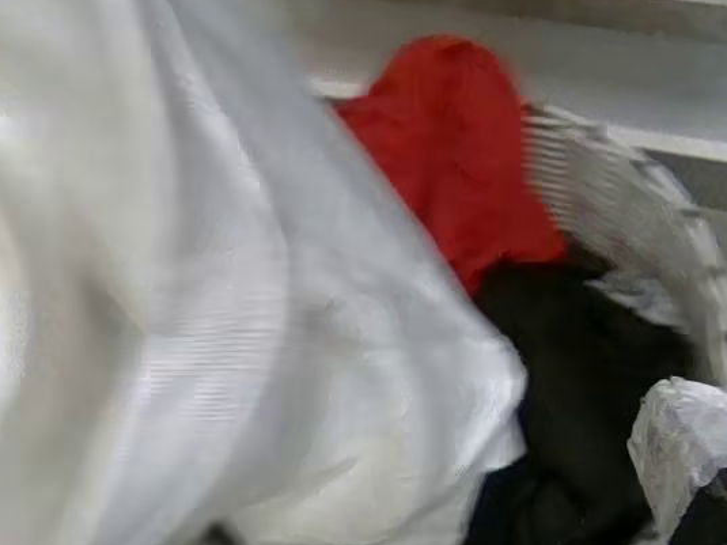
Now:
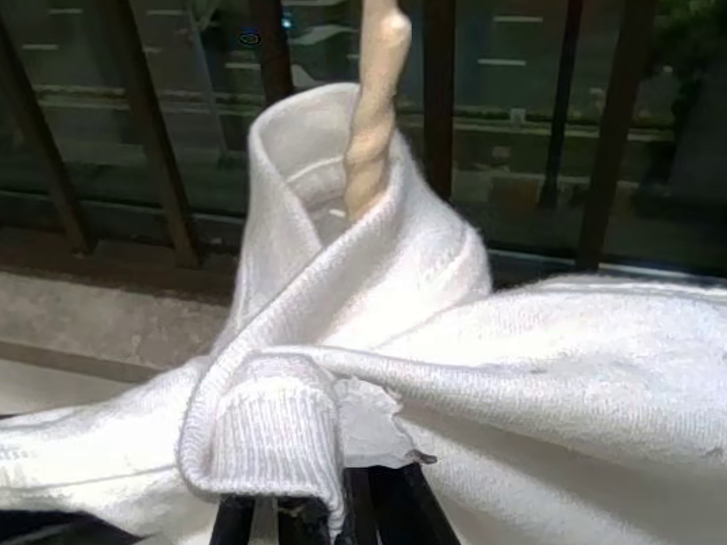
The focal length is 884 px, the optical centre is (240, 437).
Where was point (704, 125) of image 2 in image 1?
out of view
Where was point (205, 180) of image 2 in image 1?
out of view
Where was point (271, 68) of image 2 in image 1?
out of view
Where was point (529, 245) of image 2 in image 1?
out of view
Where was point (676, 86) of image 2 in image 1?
out of view
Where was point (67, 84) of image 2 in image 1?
out of view
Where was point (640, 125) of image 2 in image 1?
out of view
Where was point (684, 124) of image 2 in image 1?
out of view
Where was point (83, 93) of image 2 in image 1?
out of view
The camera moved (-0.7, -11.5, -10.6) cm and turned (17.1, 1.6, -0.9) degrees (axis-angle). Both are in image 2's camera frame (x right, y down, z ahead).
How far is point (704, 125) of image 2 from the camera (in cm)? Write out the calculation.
Same point in image 1: out of view, so can't triangulate
Depth by eye ≈ 63.8 cm
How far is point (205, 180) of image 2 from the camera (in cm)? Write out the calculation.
Same point in image 1: out of view, so can't triangulate
Depth by eye ≈ 83.4 cm
